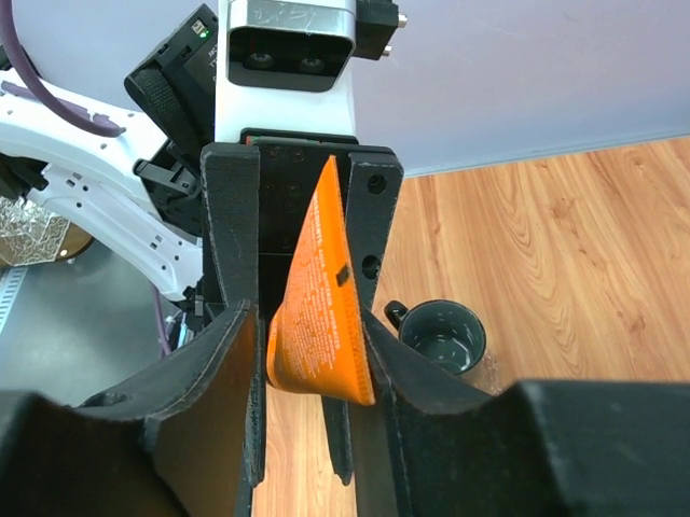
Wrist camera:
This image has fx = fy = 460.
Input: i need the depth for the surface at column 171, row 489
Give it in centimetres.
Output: 6.2 centimetres, roughly.
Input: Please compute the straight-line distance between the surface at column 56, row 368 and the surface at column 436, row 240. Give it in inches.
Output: About 23.8 inches, straight-line.
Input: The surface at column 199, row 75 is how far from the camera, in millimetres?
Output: The depth is 224 millimetres.
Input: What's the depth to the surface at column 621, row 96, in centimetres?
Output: About 73.0 centimetres from the camera.
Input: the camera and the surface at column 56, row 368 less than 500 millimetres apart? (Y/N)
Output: N
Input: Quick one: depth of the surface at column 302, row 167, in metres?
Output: It's 0.183 metres away.
